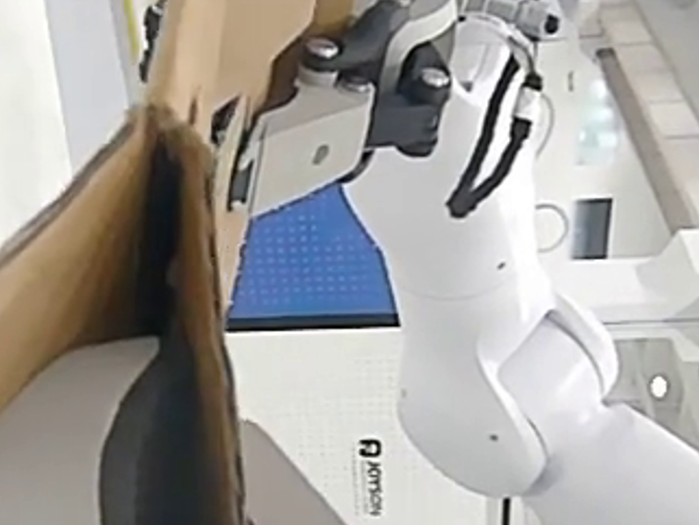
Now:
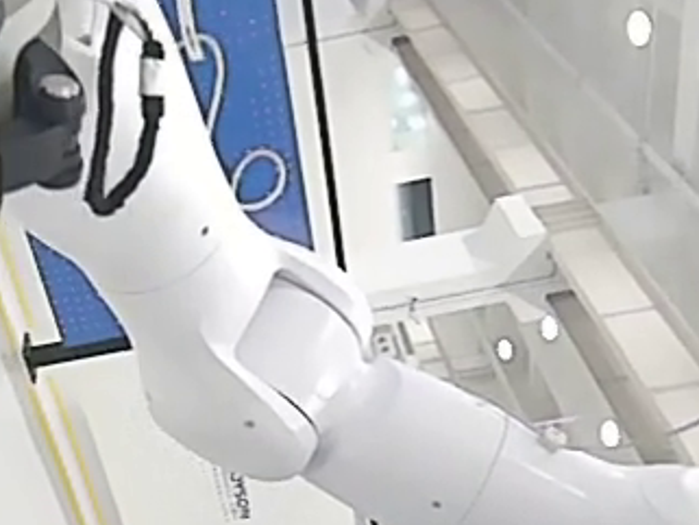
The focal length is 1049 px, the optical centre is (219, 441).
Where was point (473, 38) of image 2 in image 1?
[684, 60]
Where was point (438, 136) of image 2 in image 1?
[628, 156]
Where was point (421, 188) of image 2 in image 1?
[600, 208]
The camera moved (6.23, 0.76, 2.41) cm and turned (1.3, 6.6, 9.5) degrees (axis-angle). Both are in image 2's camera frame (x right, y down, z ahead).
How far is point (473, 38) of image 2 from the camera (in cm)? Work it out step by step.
Match in image 1: (684, 60)
Lens distortion: too large to triangulate
Depth by eye ≈ 672.6 cm
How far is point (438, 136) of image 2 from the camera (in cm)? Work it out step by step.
Match in image 1: (628, 156)
Lens distortion: small
Without the rotation = (628, 156) rotated by (-1.3, -6.6, -9.5) degrees = (445, 139)
Parallax in x = 445 - 438 = 7 px, too small to triangulate
Depth by eye ≈ 642.3 cm
